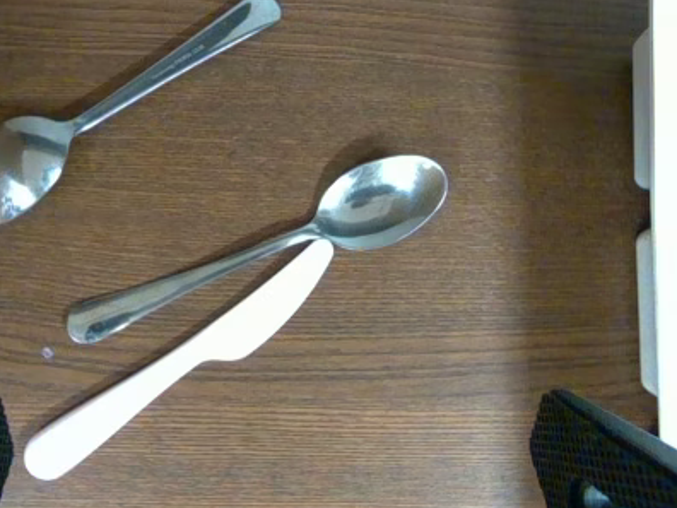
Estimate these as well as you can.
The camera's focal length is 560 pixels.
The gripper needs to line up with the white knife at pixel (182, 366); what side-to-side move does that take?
44 mm to the left or so.
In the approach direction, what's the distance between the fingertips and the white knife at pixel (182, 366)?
Roughly 138 mm.
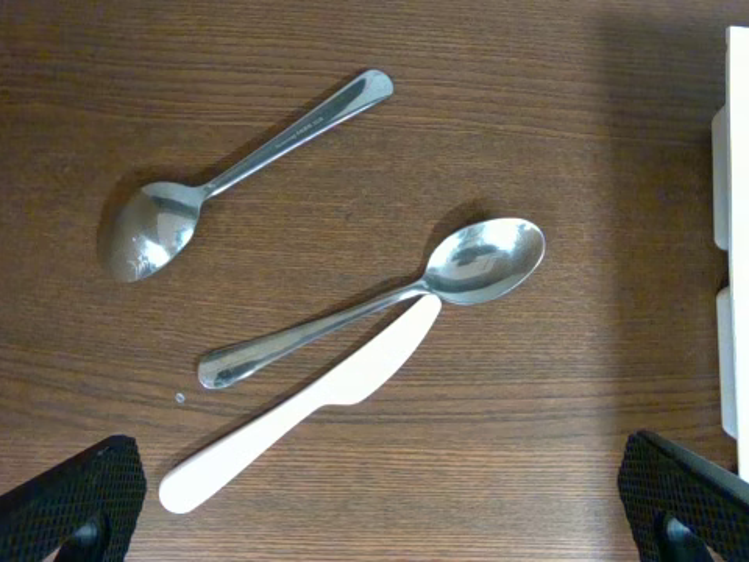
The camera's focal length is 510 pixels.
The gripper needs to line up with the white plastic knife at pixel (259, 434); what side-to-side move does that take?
66 mm to the left or so.
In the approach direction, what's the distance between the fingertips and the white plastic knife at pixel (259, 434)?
Roughly 132 mm.
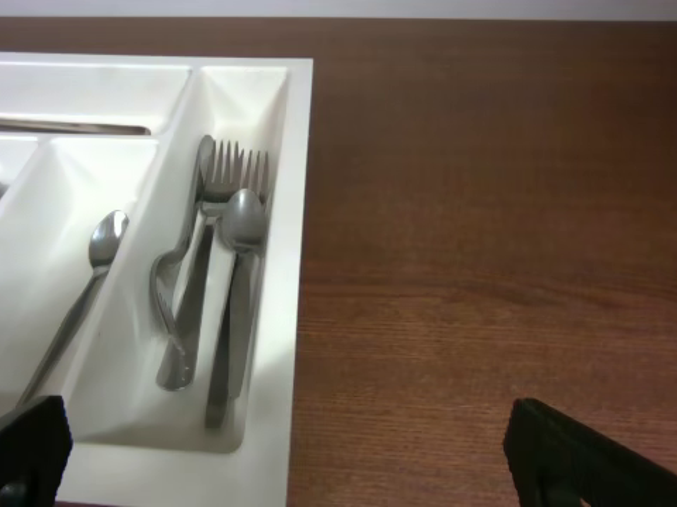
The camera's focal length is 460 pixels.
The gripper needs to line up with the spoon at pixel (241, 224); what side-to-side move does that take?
27 mm to the left or so.
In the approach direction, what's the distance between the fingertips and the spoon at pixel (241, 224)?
Roughly 201 mm.
